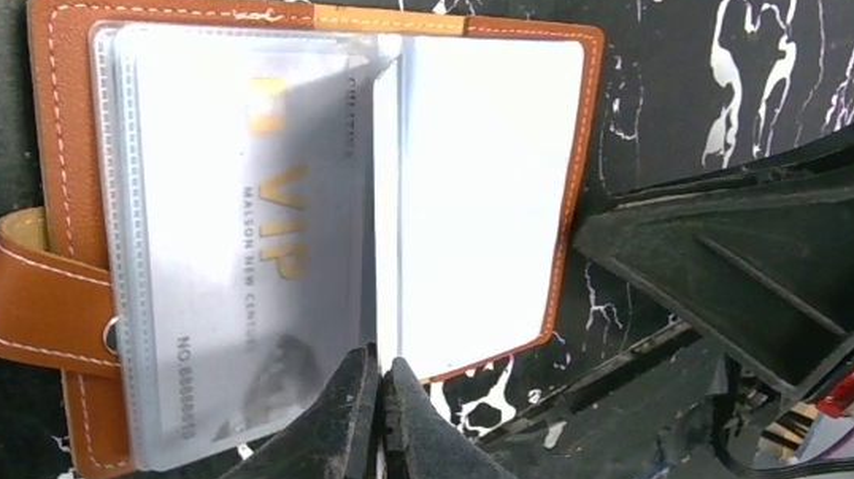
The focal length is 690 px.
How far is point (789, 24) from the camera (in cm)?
27.8
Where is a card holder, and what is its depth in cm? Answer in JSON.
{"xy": [46, 322], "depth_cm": 13.2}
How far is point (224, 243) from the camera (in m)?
0.147
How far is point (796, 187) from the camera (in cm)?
19.0
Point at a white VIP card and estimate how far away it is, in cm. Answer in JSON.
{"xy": [234, 116], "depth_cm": 14.0}
